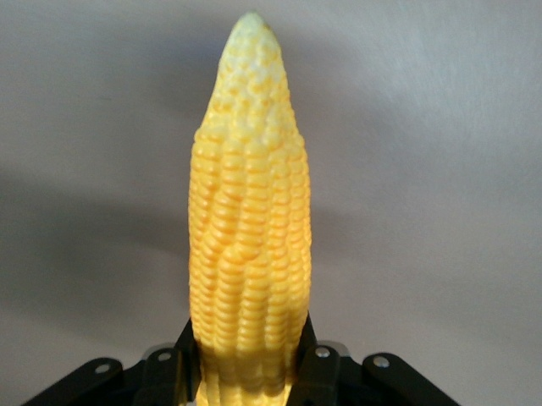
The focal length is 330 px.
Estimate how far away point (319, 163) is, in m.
0.194
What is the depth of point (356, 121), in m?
0.183
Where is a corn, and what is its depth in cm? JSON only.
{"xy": [249, 200], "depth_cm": 10.2}
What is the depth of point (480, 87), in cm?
16.9
